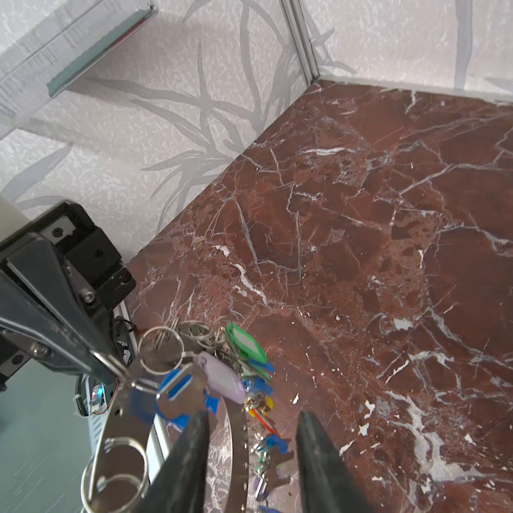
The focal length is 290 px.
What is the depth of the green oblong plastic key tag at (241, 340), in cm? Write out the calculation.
Real span ≈ 3.1 cm
Edge pixels: (226, 326), (266, 362)
Span in the image = √((266 - 226)² + (362 - 326)²) = 54 px
Distance from the camera = focal length × real span / span in the image = 290 × 3.1 / 54 = 16.6 cm
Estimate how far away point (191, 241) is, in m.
0.649
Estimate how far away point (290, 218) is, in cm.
54.1
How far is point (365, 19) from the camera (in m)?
0.588
